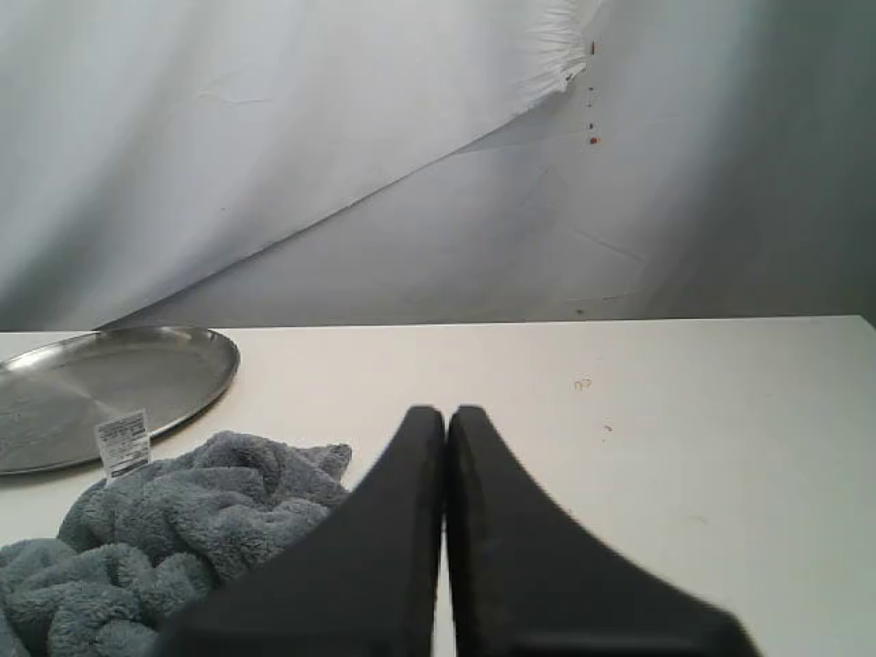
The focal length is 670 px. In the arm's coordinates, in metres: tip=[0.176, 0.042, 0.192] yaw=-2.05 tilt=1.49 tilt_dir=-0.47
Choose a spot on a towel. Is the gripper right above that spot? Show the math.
Towel: at (164, 527)
Where the gripper would land: below the picture
Gap right in the picture ~ -0.152 m
Gap up in the picture ~ 0.177 m
Picture right, in the arm's axes = (cos(yaw), sin(yaw)) = (cos(-2.05), sin(-2.05)) = (-0.461, -0.887)
Picture up, in the arm's axes = (-sin(yaw), cos(yaw)) = (0.887, -0.461)
Move = gap right * picture right + gap up * picture up = -0.152 * (-0.461, -0.887) + 0.177 * (0.887, -0.461) = (0.227, 0.053) m
Goal = tip + move = (0.176, 0.042) + (0.227, 0.053) = (0.403, 0.095) m
Distance to move = sqrt(0.227**2 + 0.053**2) = 0.233 m
Lined up (within 0.02 m)? 0.233 >= 0.02, so no
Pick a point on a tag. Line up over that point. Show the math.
Tag: at (121, 441)
Where the gripper would land: below the picture
Gap right in the picture ~ -0.211 m
Gap up in the picture ~ 0.261 m
Picture right, in the arm's axes = (cos(yaw), sin(yaw)) = (cos(-2.05), sin(-2.05)) = (-0.461, -0.887)
Picture up, in the arm's axes = (-sin(yaw), cos(yaw)) = (0.887, -0.461)
Move = gap right * picture right + gap up * picture up = -0.211 * (-0.461, -0.887) + 0.261 * (0.887, -0.461) = (0.329, 0.067) m
Goal = tip + move = (0.176, 0.042) + (0.329, 0.067) = (0.505, 0.109) m
Distance to move = sqrt(0.329**2 + 0.067**2) = 0.336 m
Already lined up (within 0.02 m)? 0.336 >= 0.02, so no
